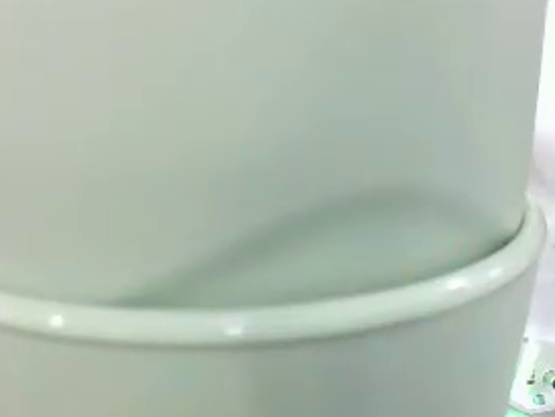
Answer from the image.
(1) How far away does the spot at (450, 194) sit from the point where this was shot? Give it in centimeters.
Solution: 6.9
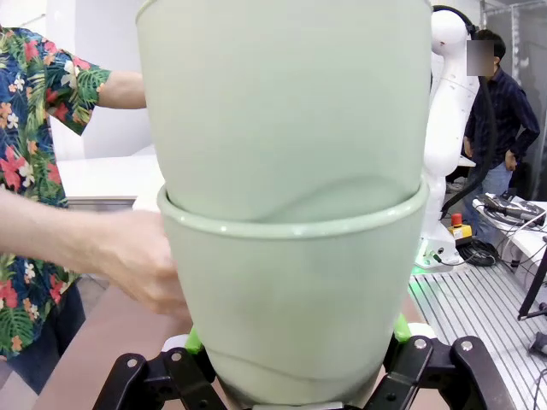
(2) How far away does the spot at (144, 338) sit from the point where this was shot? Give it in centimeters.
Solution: 45.0
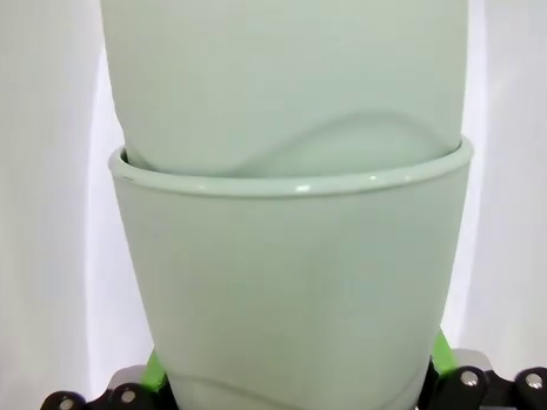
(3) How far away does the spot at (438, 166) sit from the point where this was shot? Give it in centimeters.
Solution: 6.7
